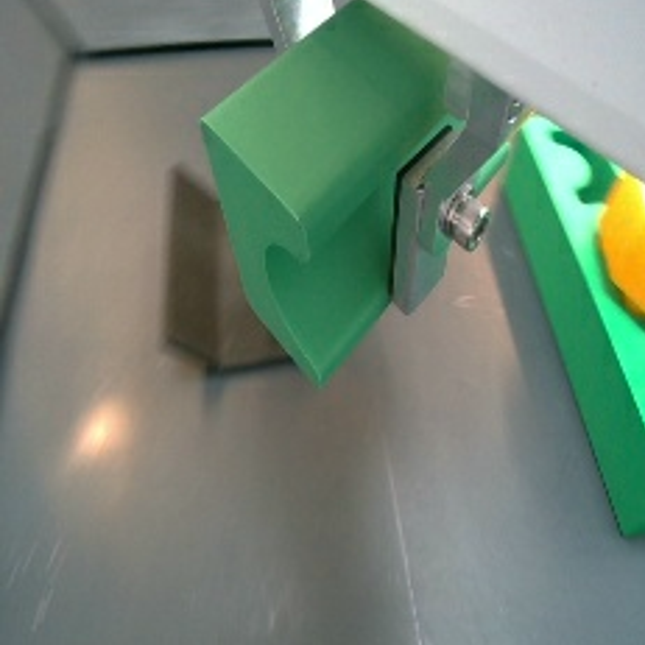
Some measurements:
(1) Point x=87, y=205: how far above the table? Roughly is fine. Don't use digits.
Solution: Zero centimetres
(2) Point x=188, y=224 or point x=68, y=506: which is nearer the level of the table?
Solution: Point x=68, y=506
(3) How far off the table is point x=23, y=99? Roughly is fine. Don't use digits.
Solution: Two centimetres
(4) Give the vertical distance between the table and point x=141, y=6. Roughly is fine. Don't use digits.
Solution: Three centimetres
